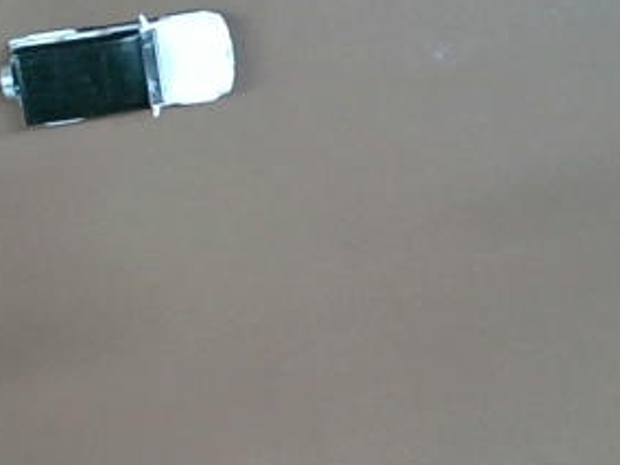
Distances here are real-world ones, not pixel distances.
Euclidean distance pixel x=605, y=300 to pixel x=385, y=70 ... 21.9 centimetres
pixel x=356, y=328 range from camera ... 57.0 centimetres
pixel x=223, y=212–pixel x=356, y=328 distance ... 11.9 centimetres
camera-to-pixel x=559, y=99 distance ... 55.3 centimetres
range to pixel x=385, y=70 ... 52.7 centimetres
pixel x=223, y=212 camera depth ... 53.2 centimetres
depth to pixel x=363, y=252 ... 55.6 centimetres
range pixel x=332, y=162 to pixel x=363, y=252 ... 6.3 centimetres
